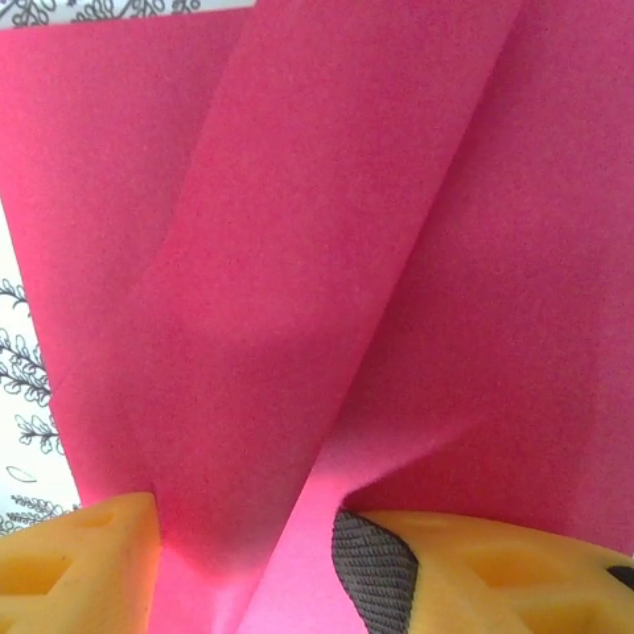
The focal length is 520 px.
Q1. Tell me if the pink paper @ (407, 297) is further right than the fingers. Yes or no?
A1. yes

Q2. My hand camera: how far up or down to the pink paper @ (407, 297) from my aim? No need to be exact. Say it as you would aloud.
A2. five centimetres up

